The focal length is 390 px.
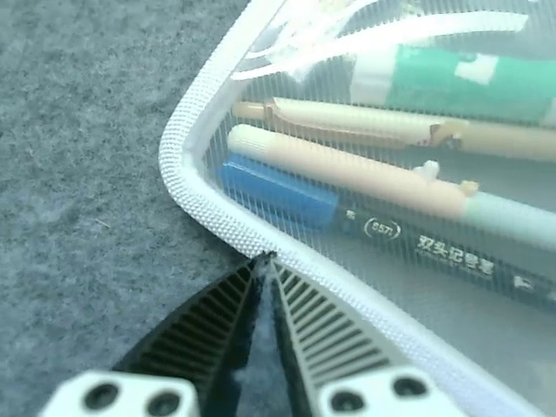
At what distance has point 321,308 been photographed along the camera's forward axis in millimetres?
104

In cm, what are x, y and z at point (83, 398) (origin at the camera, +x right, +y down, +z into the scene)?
(-3.6, 3.5, 7.3)

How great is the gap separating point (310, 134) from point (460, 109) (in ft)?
0.168

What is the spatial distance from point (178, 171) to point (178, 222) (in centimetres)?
1.9

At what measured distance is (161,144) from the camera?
5.32 inches

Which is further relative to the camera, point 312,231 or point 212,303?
point 312,231

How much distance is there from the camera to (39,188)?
0.144 meters

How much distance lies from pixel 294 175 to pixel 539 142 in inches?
3.25

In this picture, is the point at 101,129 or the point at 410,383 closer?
the point at 410,383

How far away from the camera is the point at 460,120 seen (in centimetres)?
13.5

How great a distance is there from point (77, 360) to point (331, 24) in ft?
0.482

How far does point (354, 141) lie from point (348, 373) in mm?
80

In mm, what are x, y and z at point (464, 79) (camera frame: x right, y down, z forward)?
(62, -43, 131)

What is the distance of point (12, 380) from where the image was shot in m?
0.136

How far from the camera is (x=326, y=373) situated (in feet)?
0.276

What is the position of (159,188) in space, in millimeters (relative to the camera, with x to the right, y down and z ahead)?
(-42, -7, 141)

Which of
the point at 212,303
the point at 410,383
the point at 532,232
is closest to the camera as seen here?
the point at 410,383

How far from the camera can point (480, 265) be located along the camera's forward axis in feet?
0.428

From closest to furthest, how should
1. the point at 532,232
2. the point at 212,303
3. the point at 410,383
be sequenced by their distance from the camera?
1. the point at 410,383
2. the point at 212,303
3. the point at 532,232

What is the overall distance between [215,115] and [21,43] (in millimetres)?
84

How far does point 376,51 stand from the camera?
0.448 feet

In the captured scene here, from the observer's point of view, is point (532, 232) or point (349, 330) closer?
point (349, 330)

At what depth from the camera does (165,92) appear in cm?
14.5
